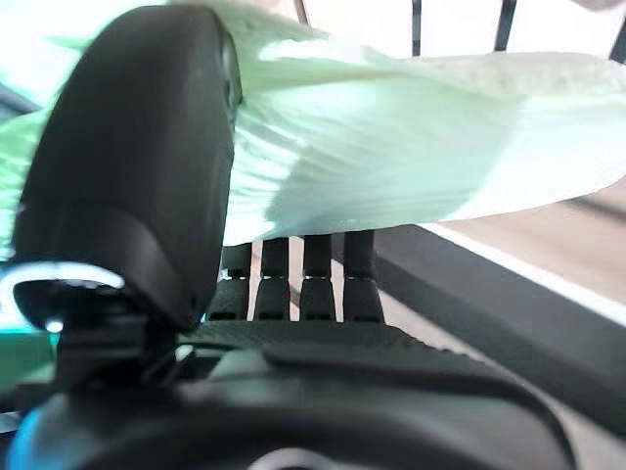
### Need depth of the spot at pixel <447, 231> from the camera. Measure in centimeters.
Roughly 22.7 centimeters.

